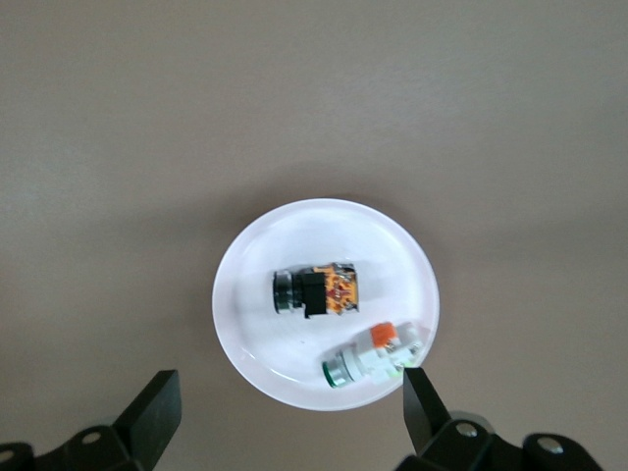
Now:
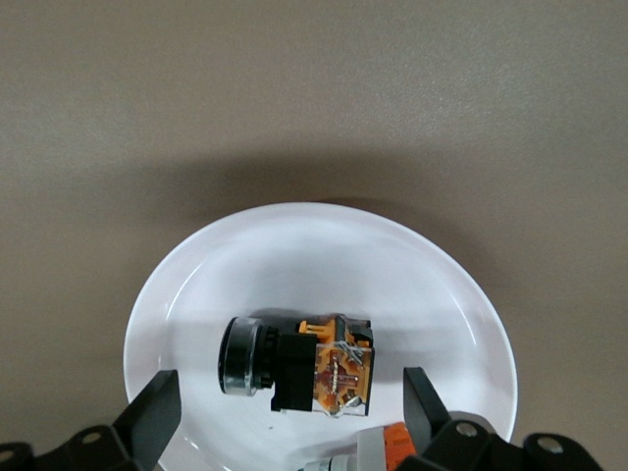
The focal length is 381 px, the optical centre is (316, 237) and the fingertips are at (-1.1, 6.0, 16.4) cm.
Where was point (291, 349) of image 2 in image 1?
[311, 279]
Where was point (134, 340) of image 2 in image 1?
[218, 294]
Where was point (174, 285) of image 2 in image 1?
[236, 259]
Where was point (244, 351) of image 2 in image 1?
[286, 287]
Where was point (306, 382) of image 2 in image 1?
[321, 297]
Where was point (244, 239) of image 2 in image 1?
[275, 226]
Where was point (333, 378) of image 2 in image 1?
[336, 293]
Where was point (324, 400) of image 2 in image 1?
[333, 307]
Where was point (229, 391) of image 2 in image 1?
[280, 311]
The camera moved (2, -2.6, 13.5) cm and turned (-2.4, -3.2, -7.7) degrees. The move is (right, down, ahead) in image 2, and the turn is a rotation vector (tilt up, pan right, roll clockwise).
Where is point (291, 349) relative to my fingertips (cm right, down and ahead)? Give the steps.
Match in image 1: (311, 279)
Lens distortion: small
Corrected for the turn = (311, 279) rotated by (2.4, 3.2, 7.7) degrees = (328, 263)
Parallax in y = 263 - 349 = -86 px
Pixels from centre = 263 - 237 = 26 px
Depth = (focal length × move down - pixels from centre × move ahead) / parallax = (381 × (-2.6) - 26 × 13.5) / (-86) = (-990.6 - 351) / (-86) = -1341.6 / (-86) = 15.6 cm
Right of the camera = (x - centre x) × depth / focal length = (291 - 316) × 15.6 / 381 = -1.0 cm
Down from the camera = (y - centre y) × depth / focal length = (349 - 237) × 15.6 / 381 = 4.6 cm
From the fingertips = (right, down, depth) - fingertips = (-1.0, 4.6, 15.6) - (-1.1, 6.0, 16.4) = (0.1, -1.4, -0.8) cm
Between the fingers? maybe
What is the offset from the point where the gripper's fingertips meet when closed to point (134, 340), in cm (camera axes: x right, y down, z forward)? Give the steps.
Match in image 1: (218, 294)
Lens distortion: small
Corrected for the turn = (218, 294) rotated by (2.4, 3.2, 7.7) degrees = (235, 265)
Parallax in x = 235 - 134 = 101 px
Pixels from centre = 235 - 316 = -81 px
Depth = (focal length × move right - pixels from centre × move ahead) / parallax = (381 × 2 - (-81) × 13.5) / 101 = (762 - (-1093.5)) / 101 = 1855.5 / 101 = 18.4 cm
Right of the camera = (x - centre x) × depth / focal length = (134 - 316) × 18.4 / 381 = -8.8 cm
Down from the camera = (y - centre y) × depth / focal length = (340 - 237) × 18.4 / 381 = 5.0 cm
From the fingertips = (right, down, depth) - fingertips = (-8.8, 5.0, 18.4) - (-1.1, 6.0, 16.4) = (-7.7, -1.0, 2.0) cm
Between the fingers? no
